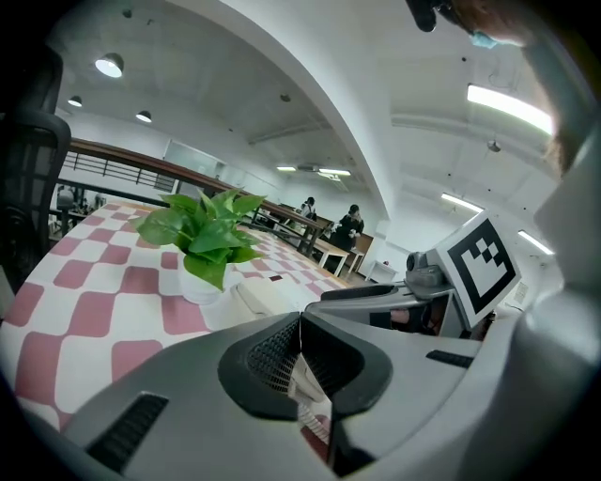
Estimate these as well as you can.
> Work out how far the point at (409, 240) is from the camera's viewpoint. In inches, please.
About 146.4 inches.
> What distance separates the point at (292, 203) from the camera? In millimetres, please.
About 6354 millimetres.
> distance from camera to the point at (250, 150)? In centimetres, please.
About 552.4 centimetres.
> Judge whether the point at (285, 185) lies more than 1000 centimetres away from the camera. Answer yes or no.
No.
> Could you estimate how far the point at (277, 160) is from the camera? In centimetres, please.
About 581.3 centimetres.
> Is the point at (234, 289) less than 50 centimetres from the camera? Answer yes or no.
Yes.
